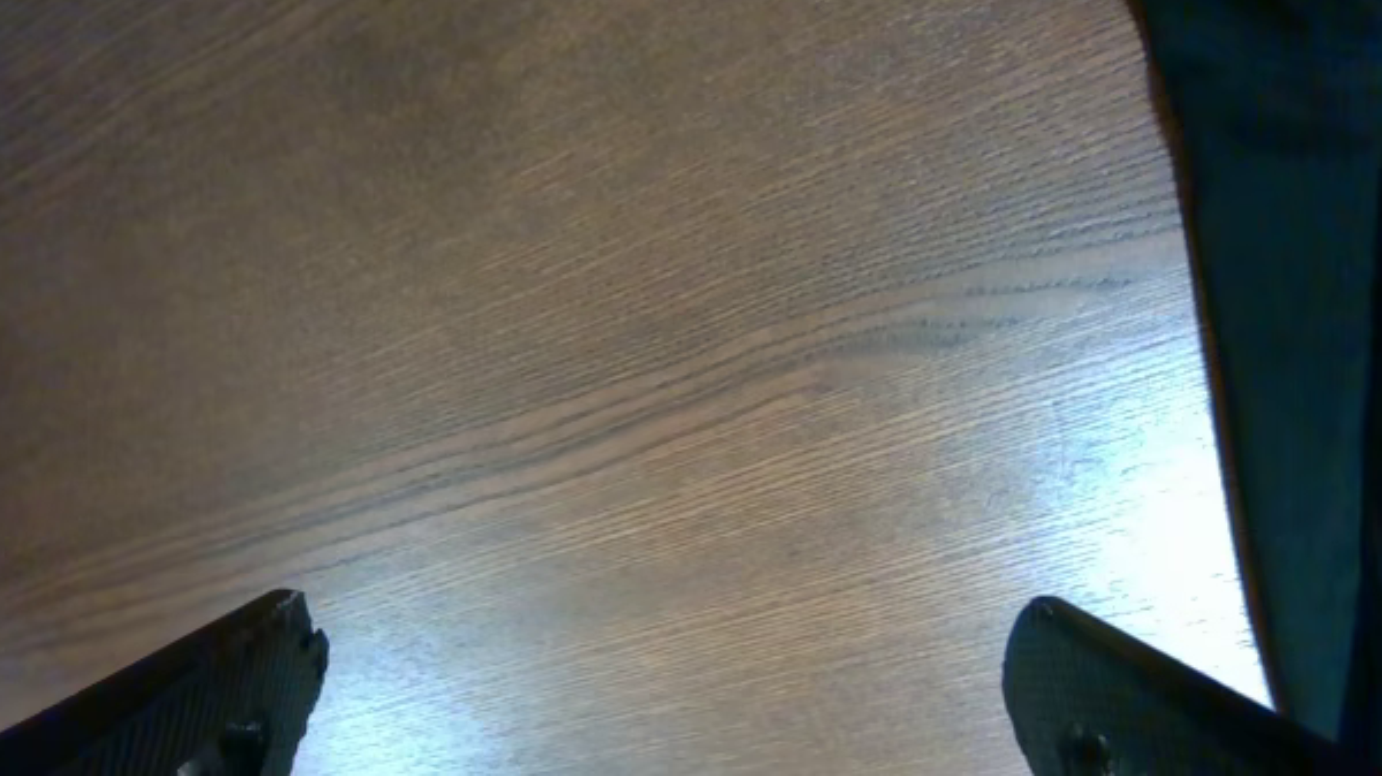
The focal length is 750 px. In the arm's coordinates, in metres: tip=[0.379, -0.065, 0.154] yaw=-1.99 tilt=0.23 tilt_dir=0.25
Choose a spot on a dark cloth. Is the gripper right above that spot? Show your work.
Dark cloth: pixel (1302, 293)
Going straight down, the gripper lands at: (734, 344)
Offset right in the image ~ 0.163 m
Offset up in the image ~ 0.023 m
Image right, in the arm's axes = (cos(yaw), sin(yaw)) = (cos(-1.99), sin(-1.99)) = (-0.407, -0.913)
Image up, in the arm's axes = (-sin(yaw), cos(yaw)) = (0.913, -0.407)
Move = offset right * image right + offset up * image up = 0.163 * (-0.407, -0.913) + 0.023 * (0.913, -0.407) = (-0.045, -0.158) m
Target = tip + move = (0.379, -0.065) + (-0.045, -0.158) = (0.334, -0.223) m
Length of the move = sqrt((-0.045)**2 + (-0.158)**2) = 0.164 m
Lined up (within 0.02 m)? 0.164 >= 0.02, so no
